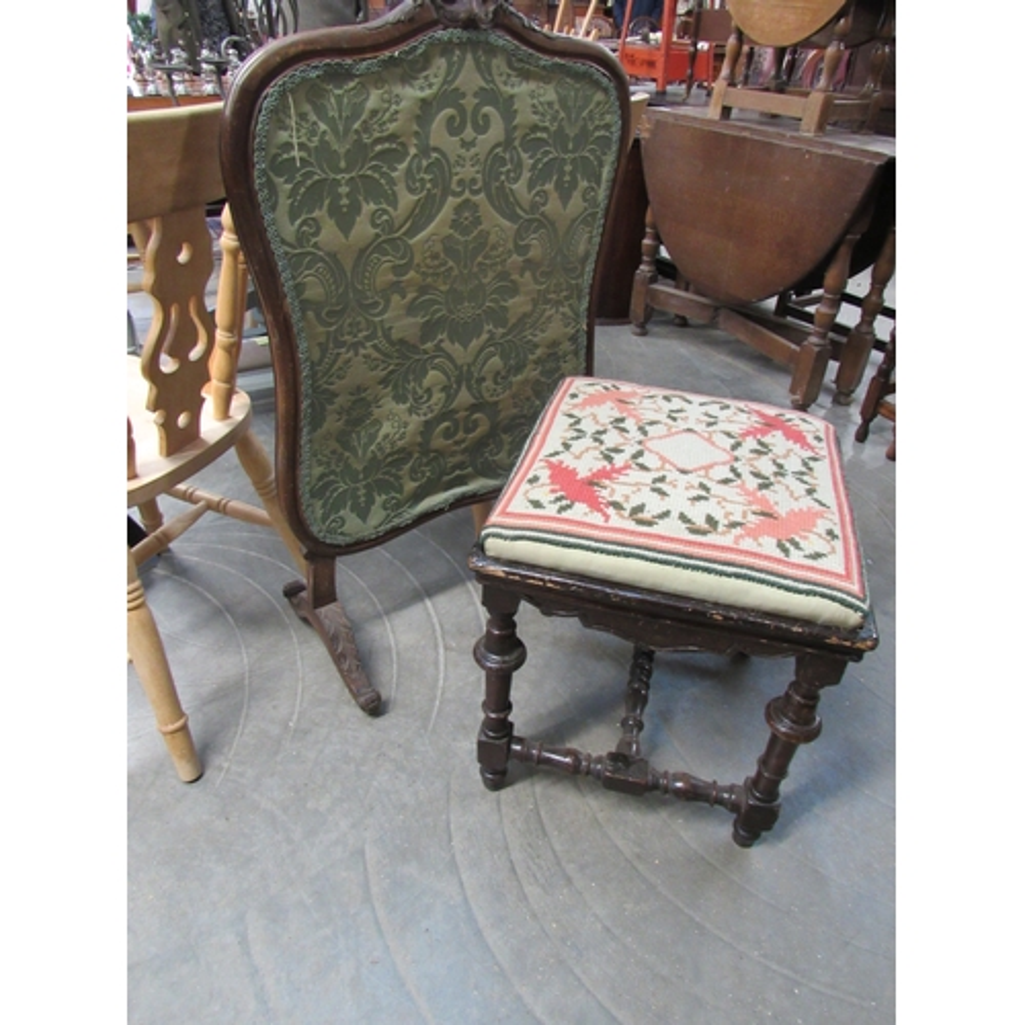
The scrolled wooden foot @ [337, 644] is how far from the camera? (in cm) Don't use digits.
one hundred forty-one centimetres
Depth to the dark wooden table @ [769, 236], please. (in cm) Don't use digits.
two hundred sixteen centimetres
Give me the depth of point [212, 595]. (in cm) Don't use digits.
one hundred fifty-seven centimetres
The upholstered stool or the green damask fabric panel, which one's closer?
the upholstered stool
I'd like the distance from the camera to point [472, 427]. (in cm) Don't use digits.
one hundred forty-two centimetres
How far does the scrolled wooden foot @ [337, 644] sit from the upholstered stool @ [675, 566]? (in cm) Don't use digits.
sixty-four centimetres
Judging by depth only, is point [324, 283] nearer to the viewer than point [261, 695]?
yes
